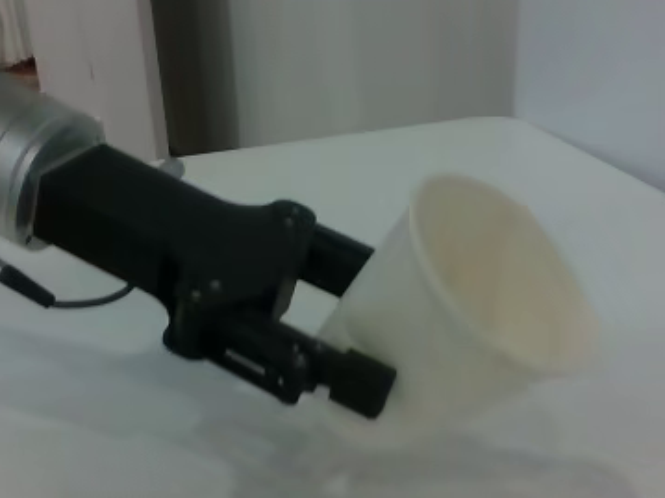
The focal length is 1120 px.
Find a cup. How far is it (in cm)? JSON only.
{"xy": [415, 302], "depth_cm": 34.6}
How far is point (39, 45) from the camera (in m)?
2.244
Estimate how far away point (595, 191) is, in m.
0.697
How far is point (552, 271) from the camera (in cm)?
38.4
